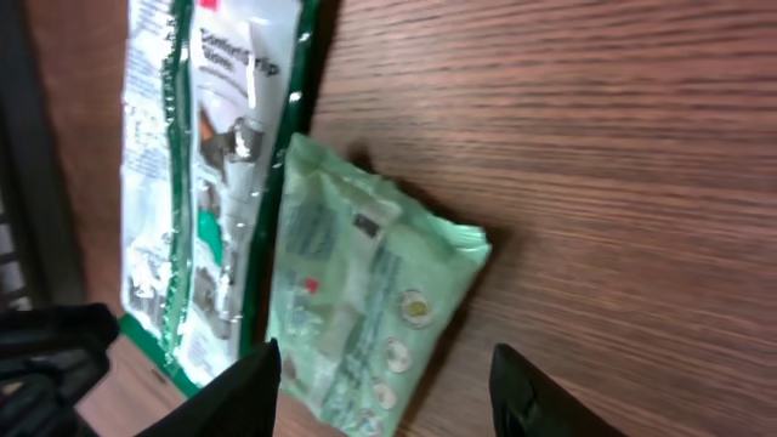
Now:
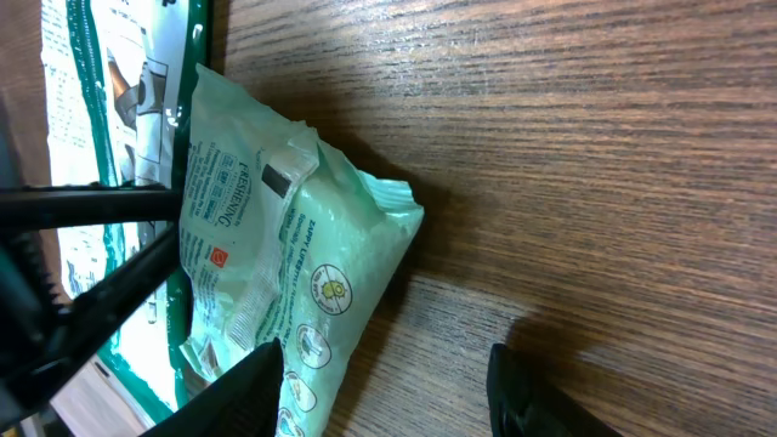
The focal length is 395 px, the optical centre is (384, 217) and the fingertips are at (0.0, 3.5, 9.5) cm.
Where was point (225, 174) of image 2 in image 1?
[317, 218]
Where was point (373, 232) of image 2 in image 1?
[449, 264]
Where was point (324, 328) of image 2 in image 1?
[408, 340]
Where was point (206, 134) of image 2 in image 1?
[300, 187]
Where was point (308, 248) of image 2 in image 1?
[395, 278]
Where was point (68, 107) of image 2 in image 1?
[144, 142]
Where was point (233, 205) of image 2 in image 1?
[323, 243]
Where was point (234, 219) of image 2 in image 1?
[325, 254]
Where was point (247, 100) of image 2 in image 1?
[337, 160]
